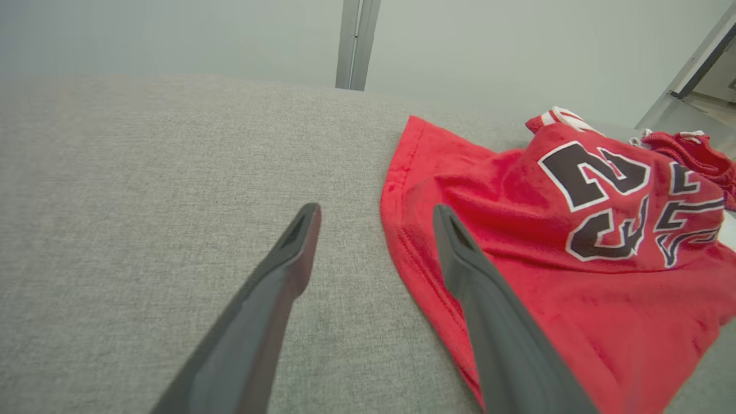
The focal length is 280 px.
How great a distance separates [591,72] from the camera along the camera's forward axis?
30.06 inches

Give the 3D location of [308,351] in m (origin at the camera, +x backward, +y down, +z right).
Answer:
(-0.133, 0.075, -0.029)

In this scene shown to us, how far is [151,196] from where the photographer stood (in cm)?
17.9

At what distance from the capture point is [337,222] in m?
0.19

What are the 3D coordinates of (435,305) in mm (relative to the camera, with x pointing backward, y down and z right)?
(-155, 61, 37)

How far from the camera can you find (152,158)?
205 mm

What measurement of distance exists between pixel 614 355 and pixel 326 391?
0.558 feet

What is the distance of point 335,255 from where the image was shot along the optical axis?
17.2 centimetres

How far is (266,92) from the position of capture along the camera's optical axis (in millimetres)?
327

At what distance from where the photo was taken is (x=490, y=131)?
0.34 metres

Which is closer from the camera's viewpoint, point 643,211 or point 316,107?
point 643,211

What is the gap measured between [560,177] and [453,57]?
0.60m

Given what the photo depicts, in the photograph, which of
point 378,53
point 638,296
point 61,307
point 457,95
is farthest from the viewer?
point 457,95

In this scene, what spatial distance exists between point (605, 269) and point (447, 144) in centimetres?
15.6

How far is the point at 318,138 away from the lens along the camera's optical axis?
26.0cm

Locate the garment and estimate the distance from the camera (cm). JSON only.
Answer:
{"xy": [545, 242], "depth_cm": 18.9}

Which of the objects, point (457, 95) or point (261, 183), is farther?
point (457, 95)

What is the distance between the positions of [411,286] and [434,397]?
0.179 feet
